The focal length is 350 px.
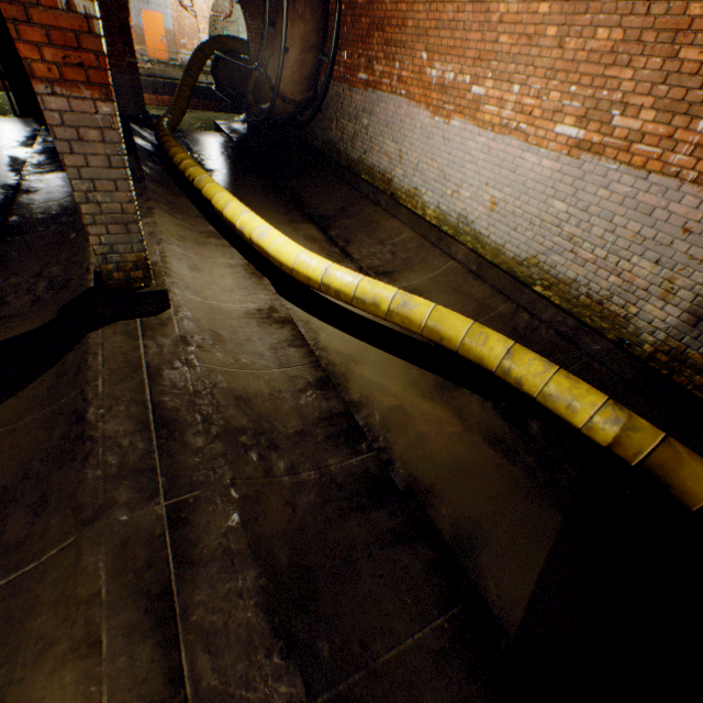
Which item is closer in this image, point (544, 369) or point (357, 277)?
point (544, 369)

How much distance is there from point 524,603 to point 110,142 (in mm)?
4670

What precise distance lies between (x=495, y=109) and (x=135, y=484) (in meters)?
5.94

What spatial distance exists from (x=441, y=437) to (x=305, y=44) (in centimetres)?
822

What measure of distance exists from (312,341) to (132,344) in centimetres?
194

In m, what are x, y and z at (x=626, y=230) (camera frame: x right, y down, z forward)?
(2.97, -1.31, 3.80)

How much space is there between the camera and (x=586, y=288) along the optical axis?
14.1ft

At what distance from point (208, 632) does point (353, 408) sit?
2213mm

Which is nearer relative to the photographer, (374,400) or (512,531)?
(512,531)

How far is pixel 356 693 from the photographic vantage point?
5.98 ft

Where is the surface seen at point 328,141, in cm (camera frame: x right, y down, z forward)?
(-58, -542, 906)

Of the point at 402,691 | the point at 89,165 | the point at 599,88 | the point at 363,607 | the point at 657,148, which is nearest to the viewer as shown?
the point at 402,691

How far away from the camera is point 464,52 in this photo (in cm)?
500

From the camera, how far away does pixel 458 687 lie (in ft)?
6.63

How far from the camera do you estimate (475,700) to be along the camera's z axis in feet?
6.53

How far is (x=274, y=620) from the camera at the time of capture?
1871mm

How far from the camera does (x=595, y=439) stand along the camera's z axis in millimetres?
3293

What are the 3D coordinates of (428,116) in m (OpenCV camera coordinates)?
(1.30, -3.95, 5.92)

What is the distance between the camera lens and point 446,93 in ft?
18.0

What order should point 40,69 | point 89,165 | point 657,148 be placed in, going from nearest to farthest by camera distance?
point 40,69, point 89,165, point 657,148

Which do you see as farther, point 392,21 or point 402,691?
point 392,21

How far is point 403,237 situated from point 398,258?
60 centimetres

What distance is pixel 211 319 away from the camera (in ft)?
13.0
